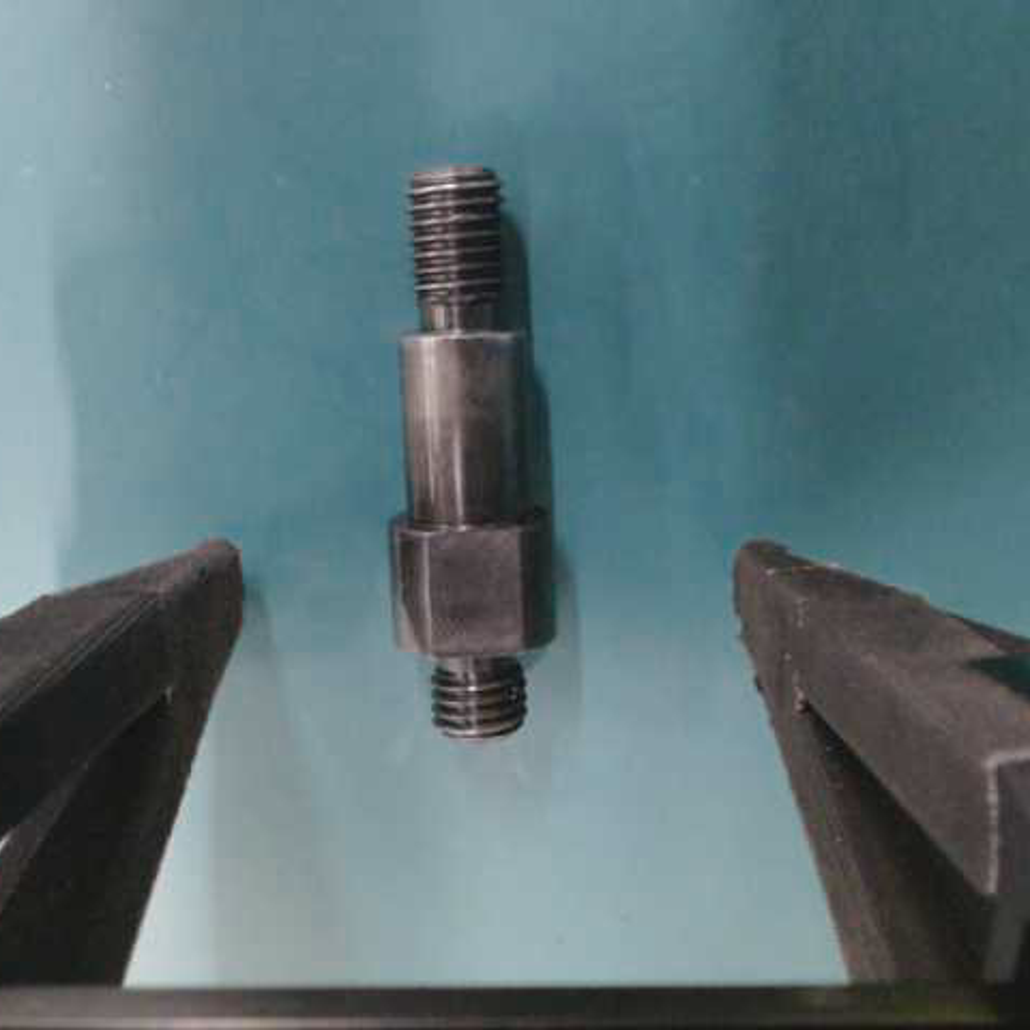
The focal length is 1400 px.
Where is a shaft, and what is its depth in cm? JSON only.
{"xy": [468, 453], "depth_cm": 15.6}
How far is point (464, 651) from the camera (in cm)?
15.9
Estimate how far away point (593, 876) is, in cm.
18.6
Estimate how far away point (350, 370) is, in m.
0.17
